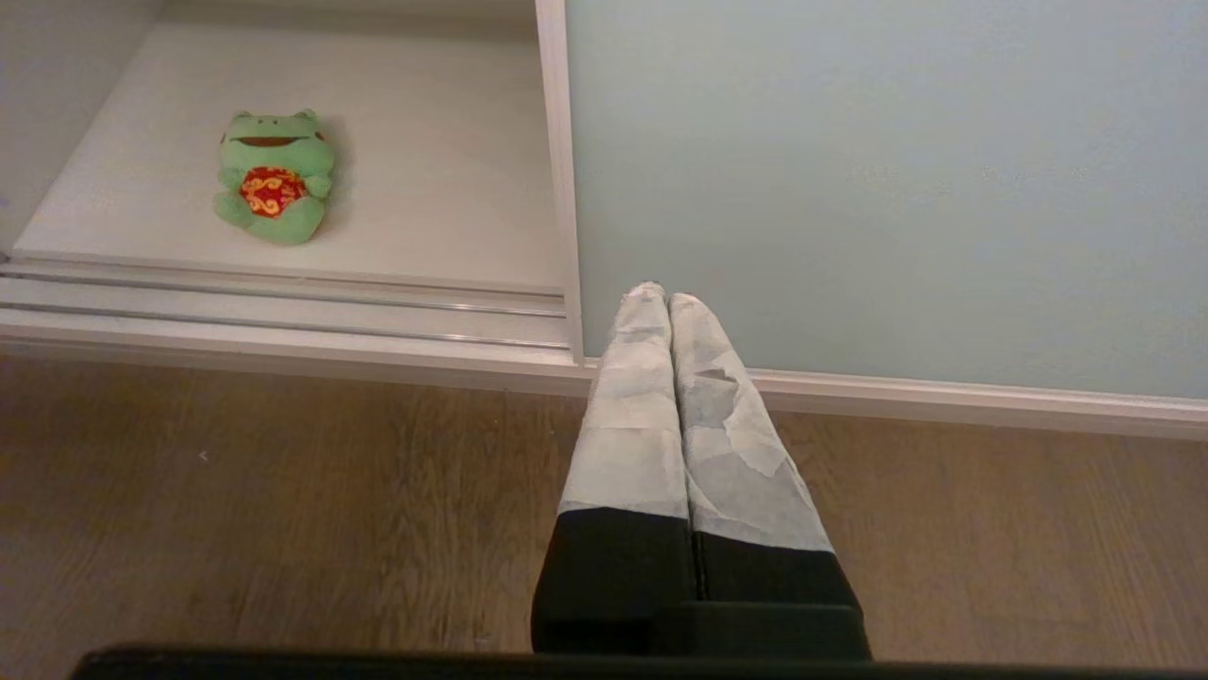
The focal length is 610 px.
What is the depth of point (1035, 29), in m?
0.31
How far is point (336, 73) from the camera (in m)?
0.86
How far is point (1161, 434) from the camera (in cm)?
74.4
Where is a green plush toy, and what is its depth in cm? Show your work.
Location: (278, 159)
Edge pixels: (268, 239), (280, 116)
Size in pixels = sqrt((280 - 268)^2 + (239 - 116)^2) = 124 px
Real size: about 15.3 cm
Distance = focal length * real size / size in pixels = 610 * 15.3 / 124 = 75.3 cm
